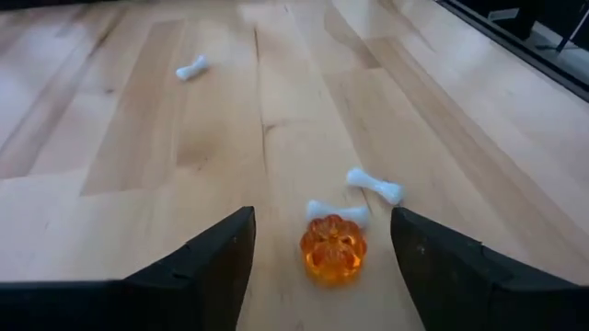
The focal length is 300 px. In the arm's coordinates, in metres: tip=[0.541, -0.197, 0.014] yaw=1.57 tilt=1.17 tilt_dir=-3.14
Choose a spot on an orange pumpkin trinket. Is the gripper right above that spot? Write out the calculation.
Orange pumpkin trinket: at (333, 248)
Where the gripper would land: (324, 223)
Gap right in the image ≈ 0.003 m
Gap up in the image ≈ -0.010 m
Image right, in the arm's axes = (cos(yaw), sin(yaw)) = (cos(1.57), sin(1.57)) = (0.001, 1.000)
Image up, in the arm's axes = (-sin(yaw), cos(yaw)) = (-1.000, 0.001)
Move = gap right × image right + gap up × image up = 0.003 × (0.001, 1.000) + (-0.010) × (-1.000, 0.001) = (0.010, 0.003) m
New position = tip + move = (0.541, -0.197) + (0.010, 0.003) = (0.551, -0.194) m
Distance to move = √(0.010² + 0.003²) = 0.010 m
Lined up (within 0.02 m)? 0.010 < 0.02, so yes
